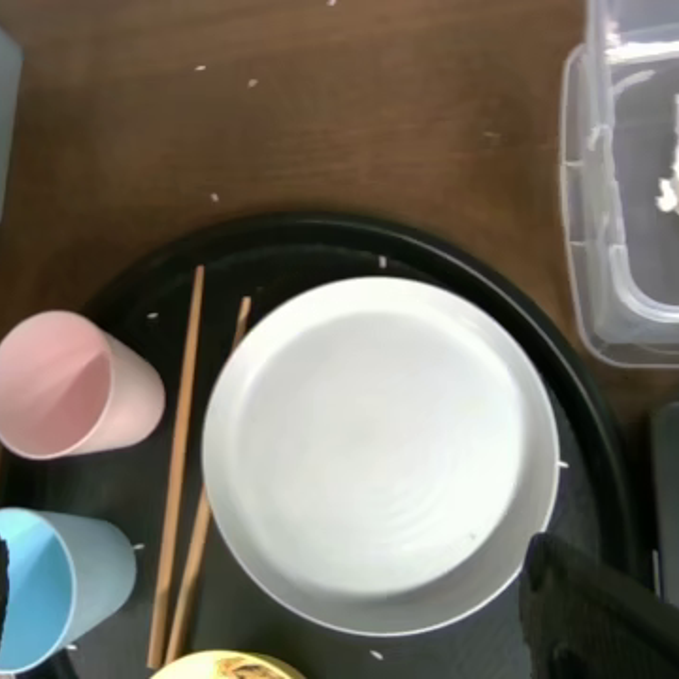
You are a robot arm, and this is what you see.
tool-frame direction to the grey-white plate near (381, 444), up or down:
Down
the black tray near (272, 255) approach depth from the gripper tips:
12 inches
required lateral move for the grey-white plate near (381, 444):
Right
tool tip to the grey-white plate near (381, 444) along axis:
8 inches
